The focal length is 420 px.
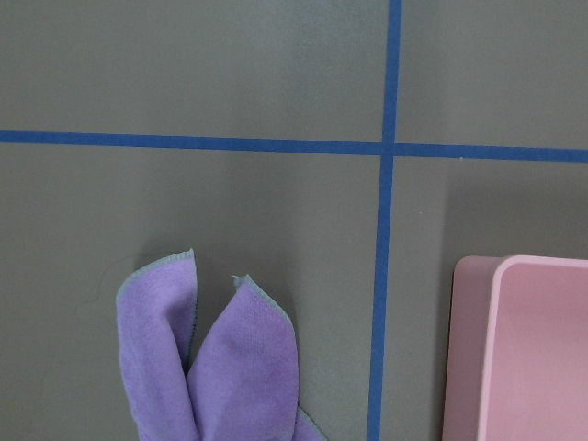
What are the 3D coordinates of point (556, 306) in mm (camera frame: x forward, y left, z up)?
(321, -198, -66)

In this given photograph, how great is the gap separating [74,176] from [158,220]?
0.08m

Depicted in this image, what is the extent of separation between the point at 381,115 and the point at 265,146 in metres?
0.10

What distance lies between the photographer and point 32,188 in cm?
35.3

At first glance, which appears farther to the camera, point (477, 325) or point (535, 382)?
point (535, 382)

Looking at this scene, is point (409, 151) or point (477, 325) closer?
point (477, 325)

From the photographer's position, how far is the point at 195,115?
1.123ft

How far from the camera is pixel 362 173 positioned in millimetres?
333

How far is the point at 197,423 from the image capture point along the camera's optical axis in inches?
11.09

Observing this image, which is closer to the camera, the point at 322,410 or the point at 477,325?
the point at 477,325

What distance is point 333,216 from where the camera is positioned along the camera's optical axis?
335 mm

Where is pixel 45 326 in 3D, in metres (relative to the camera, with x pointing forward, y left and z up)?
(0.353, 0.208, -0.090)

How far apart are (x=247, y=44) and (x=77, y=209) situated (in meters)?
0.19

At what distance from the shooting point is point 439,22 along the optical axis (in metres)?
0.33

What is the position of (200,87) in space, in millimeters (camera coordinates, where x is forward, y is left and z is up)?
(342, 76, 106)

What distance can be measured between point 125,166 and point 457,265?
27.4 cm

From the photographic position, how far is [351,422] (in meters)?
0.34

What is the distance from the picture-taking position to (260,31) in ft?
1.11

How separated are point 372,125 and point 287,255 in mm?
123

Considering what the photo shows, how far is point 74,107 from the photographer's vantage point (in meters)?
0.35

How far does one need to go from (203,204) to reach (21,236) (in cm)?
15.8
